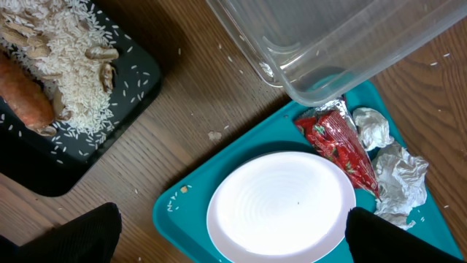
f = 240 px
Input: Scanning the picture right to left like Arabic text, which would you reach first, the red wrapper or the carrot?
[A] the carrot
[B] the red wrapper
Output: [B] the red wrapper
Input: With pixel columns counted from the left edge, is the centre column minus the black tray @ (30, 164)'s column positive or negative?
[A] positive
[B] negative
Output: [A] positive
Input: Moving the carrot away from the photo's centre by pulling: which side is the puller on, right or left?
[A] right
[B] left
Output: [B] left
